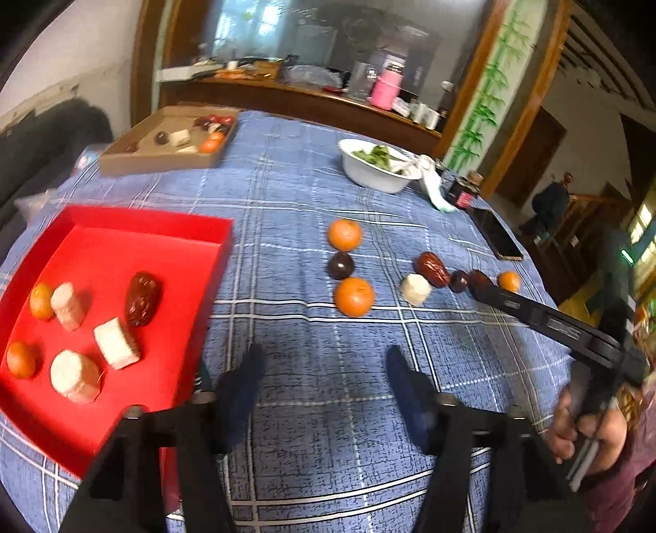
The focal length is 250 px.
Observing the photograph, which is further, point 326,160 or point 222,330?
point 326,160

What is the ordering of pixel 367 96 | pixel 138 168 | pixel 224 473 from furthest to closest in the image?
pixel 367 96 → pixel 138 168 → pixel 224 473

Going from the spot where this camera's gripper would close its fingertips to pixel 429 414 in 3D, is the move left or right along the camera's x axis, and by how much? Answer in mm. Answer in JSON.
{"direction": "right", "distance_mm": 34}

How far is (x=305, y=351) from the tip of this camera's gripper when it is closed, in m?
0.06

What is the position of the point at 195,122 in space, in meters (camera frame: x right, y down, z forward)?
(-0.285, -0.355, 0.421)

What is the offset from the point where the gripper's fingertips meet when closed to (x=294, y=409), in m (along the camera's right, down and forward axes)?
(-0.019, 0.051, 0.024)

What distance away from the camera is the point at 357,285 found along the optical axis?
210 mm

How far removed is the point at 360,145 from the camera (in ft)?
1.36

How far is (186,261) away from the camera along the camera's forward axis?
209mm

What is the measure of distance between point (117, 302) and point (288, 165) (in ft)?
1.09

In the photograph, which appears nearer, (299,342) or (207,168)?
(299,342)

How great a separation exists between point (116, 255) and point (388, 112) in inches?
33.02

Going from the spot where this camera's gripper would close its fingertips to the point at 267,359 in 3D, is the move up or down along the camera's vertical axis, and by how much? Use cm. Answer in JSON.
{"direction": "down", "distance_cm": 2.2}

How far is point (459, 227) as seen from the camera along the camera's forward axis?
0.41 meters

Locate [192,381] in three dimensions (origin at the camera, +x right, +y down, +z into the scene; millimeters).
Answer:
(-87, 65, 140)

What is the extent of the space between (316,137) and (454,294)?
45.5cm

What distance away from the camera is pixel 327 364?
0.18 metres

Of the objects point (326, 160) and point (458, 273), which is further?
point (326, 160)

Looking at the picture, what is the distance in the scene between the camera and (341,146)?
370mm

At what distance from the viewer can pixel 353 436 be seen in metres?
0.15

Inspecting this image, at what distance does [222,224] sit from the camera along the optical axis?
214 millimetres

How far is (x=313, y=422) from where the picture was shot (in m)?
0.15

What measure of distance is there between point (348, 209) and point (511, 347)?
285mm

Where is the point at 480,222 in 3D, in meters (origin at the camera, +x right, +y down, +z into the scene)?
(0.322, -0.125, 0.436)

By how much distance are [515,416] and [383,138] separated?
0.88 m

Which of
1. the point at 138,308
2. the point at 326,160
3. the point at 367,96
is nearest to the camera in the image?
the point at 138,308

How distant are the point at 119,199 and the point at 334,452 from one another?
1.213 feet
